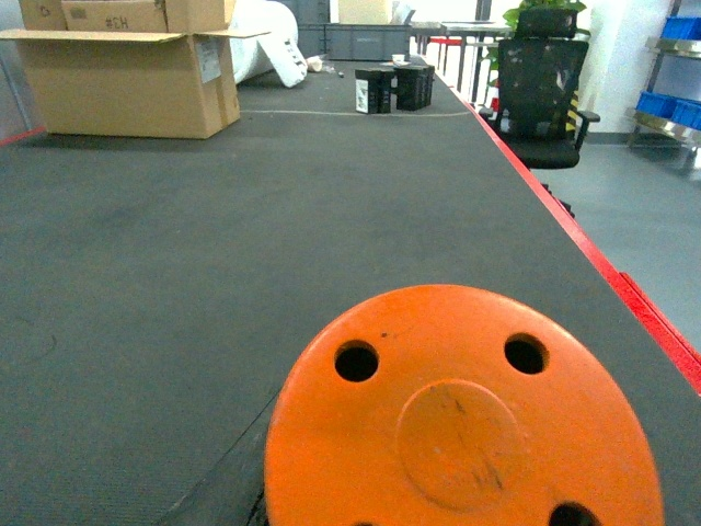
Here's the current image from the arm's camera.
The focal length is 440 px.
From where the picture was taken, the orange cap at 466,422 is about 7.2cm away.
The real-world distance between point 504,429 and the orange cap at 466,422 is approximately 0.6cm.
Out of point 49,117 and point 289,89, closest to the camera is point 49,117.
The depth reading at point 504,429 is 7.1cm.
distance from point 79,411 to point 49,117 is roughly 110.5cm
